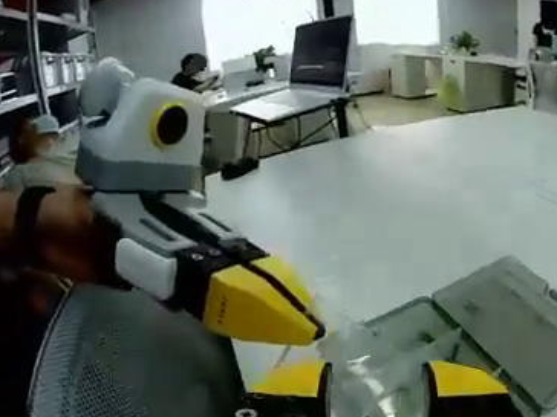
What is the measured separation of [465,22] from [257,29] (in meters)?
3.601

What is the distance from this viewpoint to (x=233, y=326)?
0.128 meters

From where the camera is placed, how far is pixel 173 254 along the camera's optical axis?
13.4 cm

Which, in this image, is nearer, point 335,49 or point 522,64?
point 335,49

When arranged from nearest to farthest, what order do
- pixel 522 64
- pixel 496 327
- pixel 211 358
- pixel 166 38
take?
pixel 496 327
pixel 211 358
pixel 522 64
pixel 166 38

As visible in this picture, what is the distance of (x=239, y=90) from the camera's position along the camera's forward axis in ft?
8.524

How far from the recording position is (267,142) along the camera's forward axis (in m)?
2.273

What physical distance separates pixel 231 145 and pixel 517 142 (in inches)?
87.94

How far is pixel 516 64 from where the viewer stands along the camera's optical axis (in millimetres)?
2862

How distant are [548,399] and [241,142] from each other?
7.928 ft

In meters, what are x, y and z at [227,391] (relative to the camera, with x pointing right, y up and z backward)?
(-0.062, -0.179, -0.285)

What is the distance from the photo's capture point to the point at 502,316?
240mm

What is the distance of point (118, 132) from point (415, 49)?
5.517m

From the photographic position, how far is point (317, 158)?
783 millimetres

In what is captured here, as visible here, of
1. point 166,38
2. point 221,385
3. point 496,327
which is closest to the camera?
point 496,327

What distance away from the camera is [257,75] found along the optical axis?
270.1cm

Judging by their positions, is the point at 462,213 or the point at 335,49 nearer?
the point at 462,213

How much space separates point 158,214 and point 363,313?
0.249 metres

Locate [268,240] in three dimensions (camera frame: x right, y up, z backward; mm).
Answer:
(-16, -50, -509)

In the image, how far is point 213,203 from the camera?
0.674 m

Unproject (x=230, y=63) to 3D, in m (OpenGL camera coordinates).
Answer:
(-0.488, 1.270, -2.663)

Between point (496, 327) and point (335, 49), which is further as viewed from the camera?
point (335, 49)

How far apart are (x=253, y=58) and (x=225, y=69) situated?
28.1 cm
